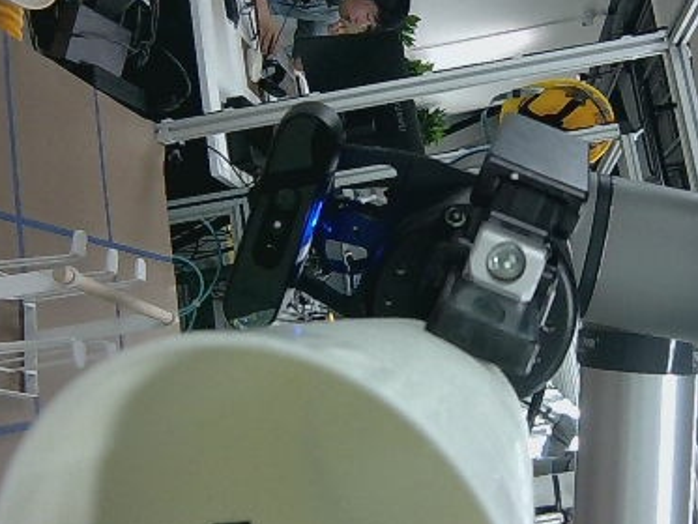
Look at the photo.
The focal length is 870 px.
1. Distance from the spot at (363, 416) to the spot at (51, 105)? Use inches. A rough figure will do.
45 inches
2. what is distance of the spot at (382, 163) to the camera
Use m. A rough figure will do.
0.34 metres
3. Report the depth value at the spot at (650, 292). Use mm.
388 millimetres
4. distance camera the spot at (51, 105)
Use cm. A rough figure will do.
119 centimetres
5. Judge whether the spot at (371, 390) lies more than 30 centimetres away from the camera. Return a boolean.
False
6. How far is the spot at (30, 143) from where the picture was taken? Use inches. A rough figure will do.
44 inches
